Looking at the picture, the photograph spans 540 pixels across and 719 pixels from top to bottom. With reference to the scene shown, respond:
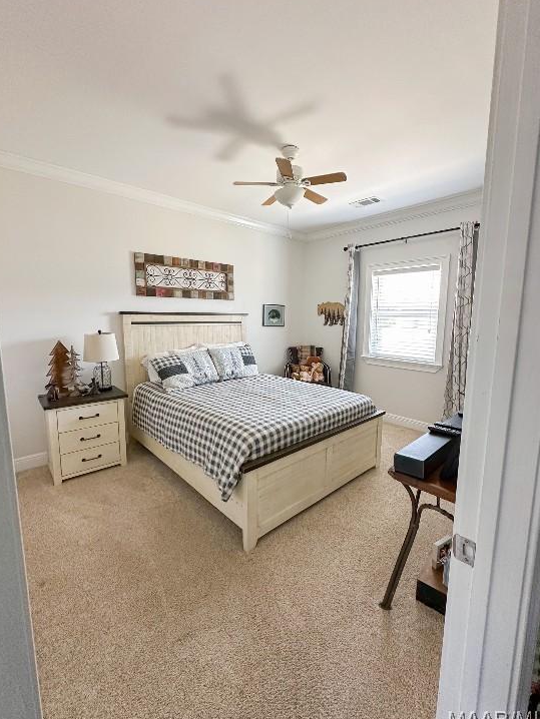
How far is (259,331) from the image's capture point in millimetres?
4641

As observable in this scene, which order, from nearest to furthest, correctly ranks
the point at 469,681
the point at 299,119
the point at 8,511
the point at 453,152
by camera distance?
the point at 8,511
the point at 469,681
the point at 299,119
the point at 453,152

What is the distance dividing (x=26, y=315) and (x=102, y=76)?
1997 mm

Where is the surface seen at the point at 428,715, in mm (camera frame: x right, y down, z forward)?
(571, 1282, 1158)

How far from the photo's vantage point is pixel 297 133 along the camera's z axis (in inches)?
86.3

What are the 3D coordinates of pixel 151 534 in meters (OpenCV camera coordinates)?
(-0.76, 1.13, 2.11)

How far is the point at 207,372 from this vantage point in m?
3.41

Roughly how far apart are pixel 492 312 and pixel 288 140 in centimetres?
228

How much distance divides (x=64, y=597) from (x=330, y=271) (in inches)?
172

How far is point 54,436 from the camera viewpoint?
8.68 feet

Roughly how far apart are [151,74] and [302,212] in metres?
2.46

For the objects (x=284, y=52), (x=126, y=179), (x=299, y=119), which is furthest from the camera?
(x=126, y=179)

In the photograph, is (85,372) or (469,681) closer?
(469,681)

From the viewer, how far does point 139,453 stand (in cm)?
328

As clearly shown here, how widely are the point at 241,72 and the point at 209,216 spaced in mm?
2282

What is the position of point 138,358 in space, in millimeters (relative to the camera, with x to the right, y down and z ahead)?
(-1386, -8, 3429)

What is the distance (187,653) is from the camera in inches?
54.3

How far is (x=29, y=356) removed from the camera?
2.87 meters

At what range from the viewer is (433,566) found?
167cm

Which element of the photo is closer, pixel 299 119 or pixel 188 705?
pixel 188 705

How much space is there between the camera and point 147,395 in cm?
304

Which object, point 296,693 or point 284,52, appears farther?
point 284,52

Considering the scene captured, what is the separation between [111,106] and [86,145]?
2.12 ft
